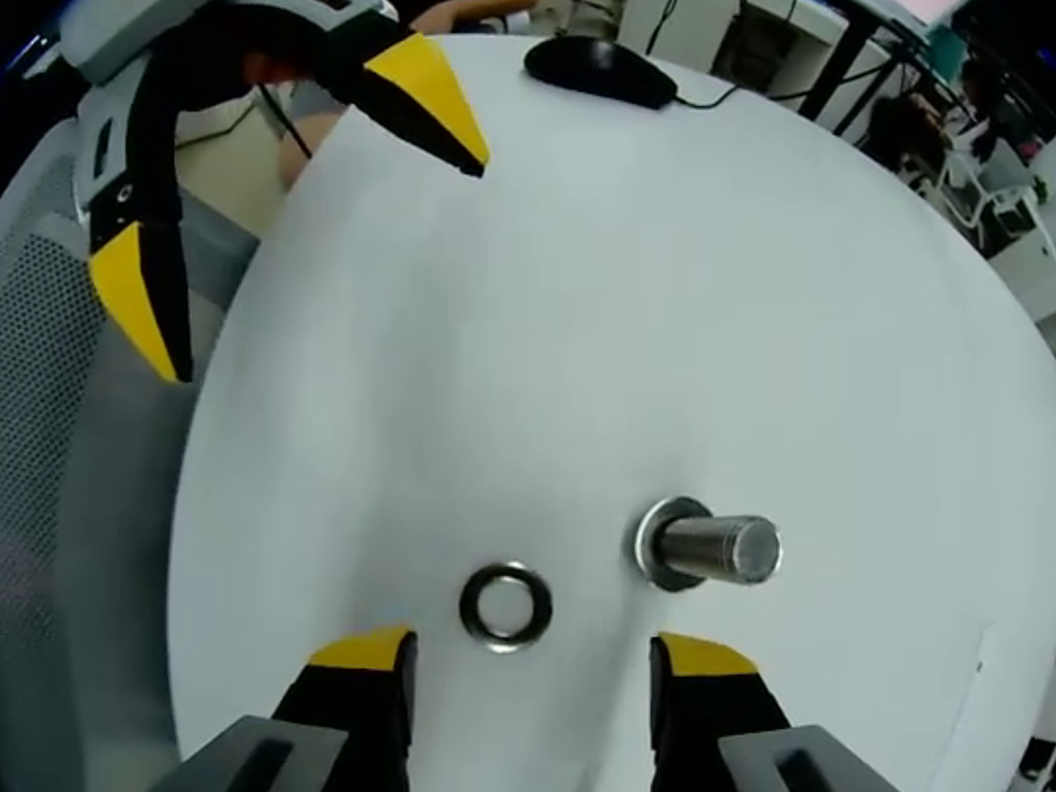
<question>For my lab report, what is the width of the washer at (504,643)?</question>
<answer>The washer at (504,643) measures 3.5 cm across.</answer>
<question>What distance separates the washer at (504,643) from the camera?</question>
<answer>The washer at (504,643) appears at a camera distance of 15.0 cm.</answer>
